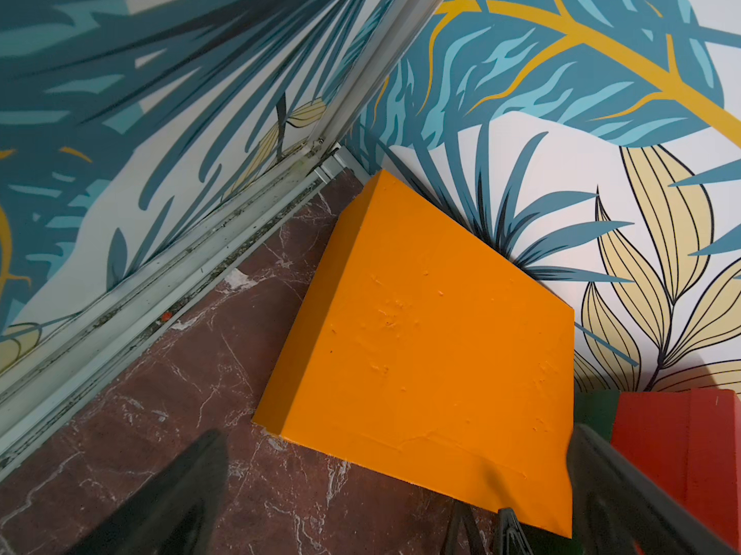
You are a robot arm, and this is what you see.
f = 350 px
- Fingertips to the orange shoebox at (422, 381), what's the distance? Use a full sentence.
- The distance separating the orange shoebox from the fingertips is 0.236 metres.
